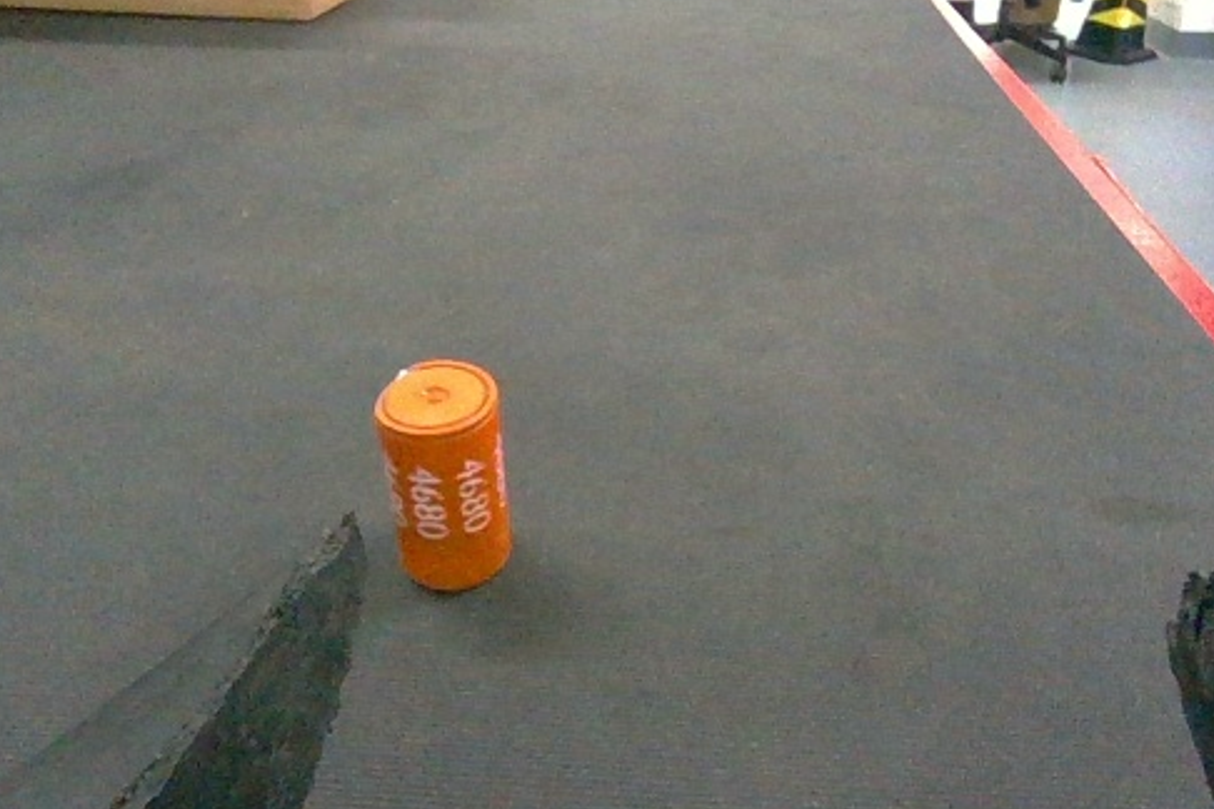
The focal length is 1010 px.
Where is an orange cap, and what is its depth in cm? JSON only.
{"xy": [440, 475], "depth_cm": 35.9}
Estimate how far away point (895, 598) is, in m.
0.396
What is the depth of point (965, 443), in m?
0.487
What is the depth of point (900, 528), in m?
0.431
